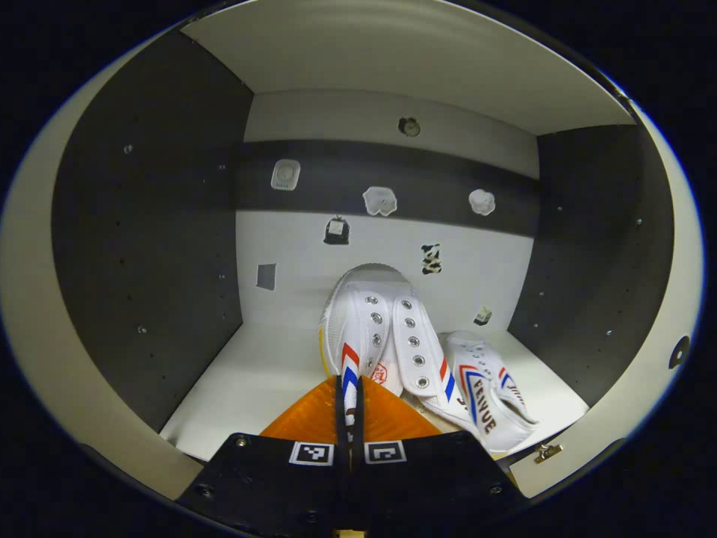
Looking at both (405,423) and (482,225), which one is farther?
(482,225)

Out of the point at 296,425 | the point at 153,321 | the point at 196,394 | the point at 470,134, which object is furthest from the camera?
the point at 470,134

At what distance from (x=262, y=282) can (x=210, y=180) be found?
180 mm

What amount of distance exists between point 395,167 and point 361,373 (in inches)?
10.53

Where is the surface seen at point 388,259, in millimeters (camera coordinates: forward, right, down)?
(321, 41, -14)

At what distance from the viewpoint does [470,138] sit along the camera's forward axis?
0.870 feet

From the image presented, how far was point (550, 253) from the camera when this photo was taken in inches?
10.98

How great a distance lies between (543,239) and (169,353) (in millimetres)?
509

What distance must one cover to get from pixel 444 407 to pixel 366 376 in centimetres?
6.3

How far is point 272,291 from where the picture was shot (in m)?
0.332

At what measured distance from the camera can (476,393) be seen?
0.576 ft

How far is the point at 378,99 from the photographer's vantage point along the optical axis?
0.798ft

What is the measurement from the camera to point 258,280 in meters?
0.324

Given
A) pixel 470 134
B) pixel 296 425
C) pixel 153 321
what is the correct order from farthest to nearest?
pixel 470 134 → pixel 153 321 → pixel 296 425

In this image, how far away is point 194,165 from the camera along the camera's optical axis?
171 millimetres

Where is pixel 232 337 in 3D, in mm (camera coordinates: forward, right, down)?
(307, -187, 116)

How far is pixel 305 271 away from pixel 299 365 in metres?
0.144

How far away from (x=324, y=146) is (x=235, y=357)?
33.3 centimetres

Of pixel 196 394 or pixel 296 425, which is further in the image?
pixel 196 394

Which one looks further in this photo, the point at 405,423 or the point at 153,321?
the point at 153,321

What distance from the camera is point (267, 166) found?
0.269 m

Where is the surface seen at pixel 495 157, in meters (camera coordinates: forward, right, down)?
(0.274, 0.205, -0.187)

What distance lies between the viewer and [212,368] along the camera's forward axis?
229mm
